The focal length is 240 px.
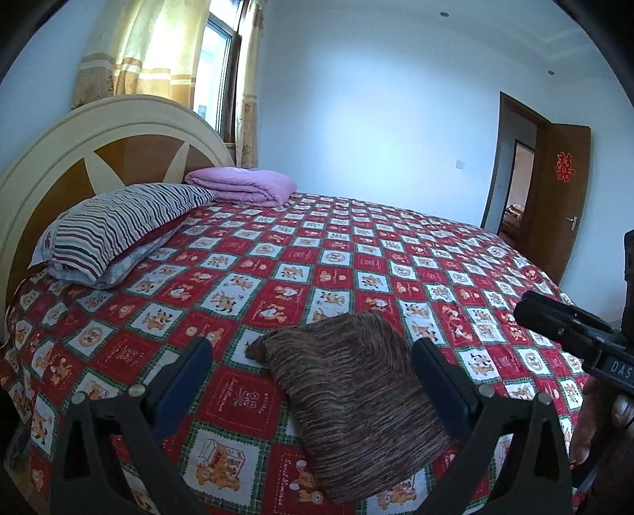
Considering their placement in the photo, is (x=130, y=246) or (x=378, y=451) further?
(x=130, y=246)

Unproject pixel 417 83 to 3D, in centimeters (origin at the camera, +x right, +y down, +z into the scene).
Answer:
(104.5, -180.3, 164.9)

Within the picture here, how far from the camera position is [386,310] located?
1.548 feet

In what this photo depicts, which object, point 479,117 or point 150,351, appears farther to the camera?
point 479,117

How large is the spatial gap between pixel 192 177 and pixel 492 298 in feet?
4.457

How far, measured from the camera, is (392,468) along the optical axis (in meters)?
0.177

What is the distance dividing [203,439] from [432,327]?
17.22 inches

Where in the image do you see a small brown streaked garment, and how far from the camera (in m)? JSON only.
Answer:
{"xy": [357, 404], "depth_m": 0.250}

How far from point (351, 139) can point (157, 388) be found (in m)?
2.357

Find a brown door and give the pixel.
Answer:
(563, 198)

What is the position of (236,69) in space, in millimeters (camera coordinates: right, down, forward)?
(-572, -1561, 1346)

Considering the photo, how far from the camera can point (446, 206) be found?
216.1 cm

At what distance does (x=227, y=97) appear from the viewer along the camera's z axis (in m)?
1.458

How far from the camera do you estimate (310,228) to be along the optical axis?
0.878 m

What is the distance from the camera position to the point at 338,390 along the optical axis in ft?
0.852

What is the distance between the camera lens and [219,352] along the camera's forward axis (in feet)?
1.050

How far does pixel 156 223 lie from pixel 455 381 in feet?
2.258

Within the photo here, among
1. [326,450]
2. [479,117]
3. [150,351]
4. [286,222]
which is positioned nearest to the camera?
[326,450]

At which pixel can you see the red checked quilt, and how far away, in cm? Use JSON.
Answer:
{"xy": [301, 254], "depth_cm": 66.4}

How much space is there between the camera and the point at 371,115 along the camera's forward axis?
1.881m
